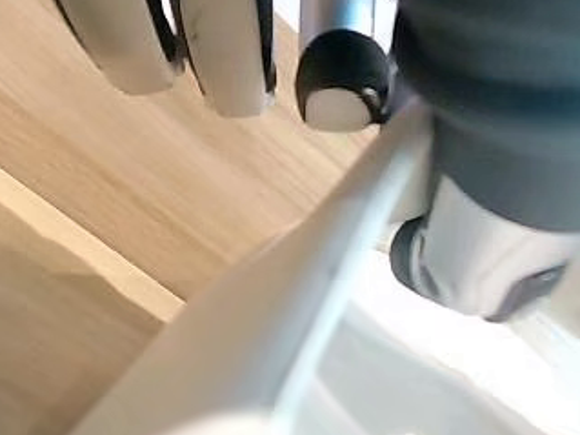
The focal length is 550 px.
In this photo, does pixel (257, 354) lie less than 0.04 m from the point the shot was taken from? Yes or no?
no
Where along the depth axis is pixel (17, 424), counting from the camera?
Close to 0.092 m.
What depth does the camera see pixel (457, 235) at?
It's about 0.075 m away.
